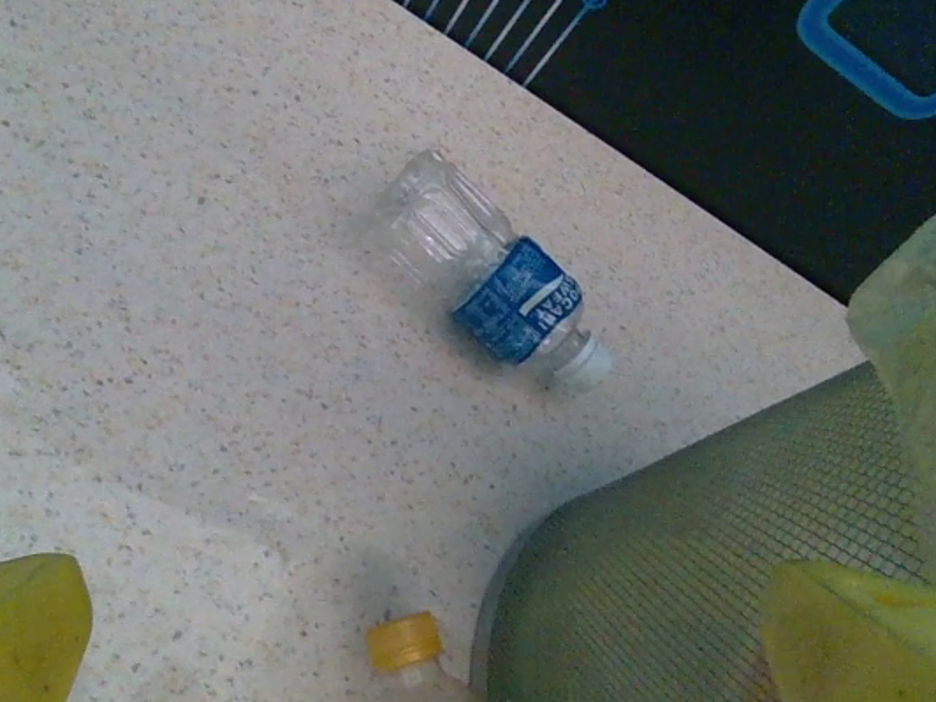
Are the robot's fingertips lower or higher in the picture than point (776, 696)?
higher
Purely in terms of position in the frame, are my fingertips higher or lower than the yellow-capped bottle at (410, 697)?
higher
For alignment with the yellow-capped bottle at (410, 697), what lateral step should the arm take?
0.4cm left
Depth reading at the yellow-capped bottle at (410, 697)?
approx. 27.7cm
